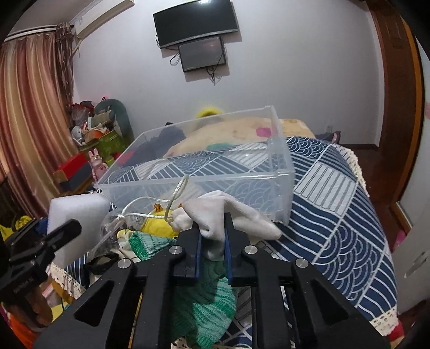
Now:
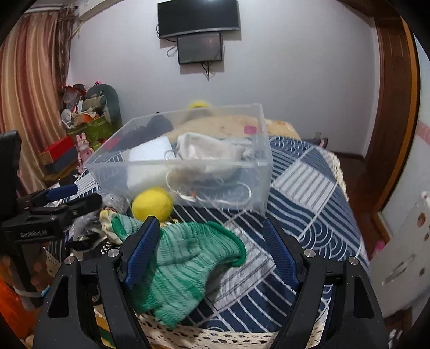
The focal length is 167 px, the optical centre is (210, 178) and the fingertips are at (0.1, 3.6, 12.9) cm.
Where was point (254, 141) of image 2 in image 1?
[270, 144]
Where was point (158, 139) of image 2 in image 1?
[171, 149]
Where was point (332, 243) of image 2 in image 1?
[358, 246]
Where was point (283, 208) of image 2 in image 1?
[307, 215]
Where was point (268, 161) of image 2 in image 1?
[289, 170]
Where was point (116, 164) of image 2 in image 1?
[130, 183]
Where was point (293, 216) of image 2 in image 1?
[317, 222]
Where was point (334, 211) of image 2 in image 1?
[359, 213]
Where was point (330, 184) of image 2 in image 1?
[351, 184]
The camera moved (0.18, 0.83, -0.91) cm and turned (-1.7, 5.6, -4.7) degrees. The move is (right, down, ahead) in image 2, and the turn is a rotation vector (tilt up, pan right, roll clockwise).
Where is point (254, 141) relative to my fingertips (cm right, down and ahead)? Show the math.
Same point in image 1: (270, 144)
Lens distortion: small
Without the rotation = (270, 144) rotated by (1.7, -5.6, 4.7) degrees = (255, 144)
Parallax in y = 144 - 141 = 3 px, too small to triangulate
Depth ≈ 27.6 cm
Right of the camera ≈ 7.6 cm
Down from the camera ≈ -6.5 cm
From the fingertips = (right, down, depth) - fingertips = (7.6, -6.5, 27.6) - (0.1, 3.6, 12.9) = (7.5, -10.1, 14.7) cm
Would closing now pinch that exact spot? no
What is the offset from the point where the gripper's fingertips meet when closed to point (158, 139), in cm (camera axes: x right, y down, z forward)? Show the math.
Same point in image 1: (171, 149)
Lens distortion: small
Without the rotation = (171, 149) rotated by (1.7, -5.6, 4.7) degrees = (156, 139)
Parallax in x = 156 - 158 = -2 px, too small to triangulate
Depth ≈ 28.5 cm
Right of the camera ≈ -9.3 cm
Down from the camera ≈ -7.1 cm
From the fingertips = (right, down, depth) - fingertips = (-9.3, -7.1, 28.5) - (0.1, 3.6, 12.9) = (-9.4, -10.7, 15.6) cm
Would closing now pinch that exact spot? no
